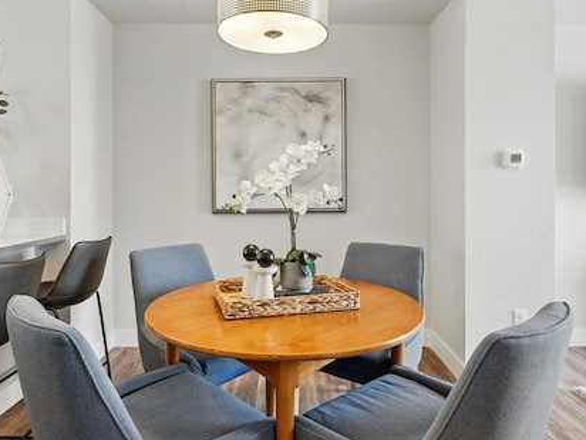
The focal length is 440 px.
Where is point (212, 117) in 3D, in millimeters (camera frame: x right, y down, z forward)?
(-611, -774, 3207)

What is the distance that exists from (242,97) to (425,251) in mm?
1806

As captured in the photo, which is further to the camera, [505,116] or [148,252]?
[505,116]

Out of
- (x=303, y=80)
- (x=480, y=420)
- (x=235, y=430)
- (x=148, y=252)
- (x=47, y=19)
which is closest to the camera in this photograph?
(x=480, y=420)

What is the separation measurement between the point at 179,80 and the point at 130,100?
1.33 feet

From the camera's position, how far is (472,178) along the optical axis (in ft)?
9.06

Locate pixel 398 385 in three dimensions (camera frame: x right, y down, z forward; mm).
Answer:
(349, 550, 1526)

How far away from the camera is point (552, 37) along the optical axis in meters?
2.74

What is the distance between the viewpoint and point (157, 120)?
3.19 metres

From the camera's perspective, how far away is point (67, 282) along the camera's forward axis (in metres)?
2.03

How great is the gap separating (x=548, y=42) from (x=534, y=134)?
1.86 ft

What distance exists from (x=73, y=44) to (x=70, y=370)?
2342 mm

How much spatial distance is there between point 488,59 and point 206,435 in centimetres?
260

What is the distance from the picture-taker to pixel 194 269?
2.25m

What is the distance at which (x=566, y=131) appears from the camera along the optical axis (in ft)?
11.1

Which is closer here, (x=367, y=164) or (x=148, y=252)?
(x=148, y=252)

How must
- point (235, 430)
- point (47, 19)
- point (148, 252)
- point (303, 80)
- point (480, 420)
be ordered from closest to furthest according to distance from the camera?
point (480, 420), point (235, 430), point (148, 252), point (47, 19), point (303, 80)

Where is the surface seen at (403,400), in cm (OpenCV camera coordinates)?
(34, 56, 142)

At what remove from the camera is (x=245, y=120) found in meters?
3.22

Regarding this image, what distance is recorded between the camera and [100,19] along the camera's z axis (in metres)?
2.92

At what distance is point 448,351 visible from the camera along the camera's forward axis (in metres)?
3.07

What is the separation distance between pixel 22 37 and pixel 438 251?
3.08m

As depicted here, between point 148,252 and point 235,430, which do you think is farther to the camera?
point 148,252
